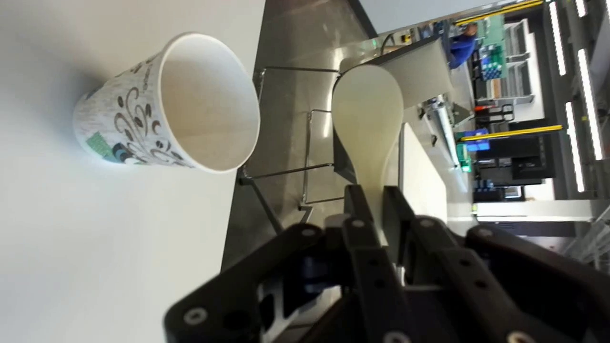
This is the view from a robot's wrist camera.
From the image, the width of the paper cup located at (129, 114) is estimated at 8 centimeters.
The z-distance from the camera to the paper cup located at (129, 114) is 21 centimeters.
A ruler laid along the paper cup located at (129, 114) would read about 11 centimeters.
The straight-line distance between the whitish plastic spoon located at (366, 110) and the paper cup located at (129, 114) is 14 centimeters.
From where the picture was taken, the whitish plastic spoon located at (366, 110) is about 18 centimeters away.
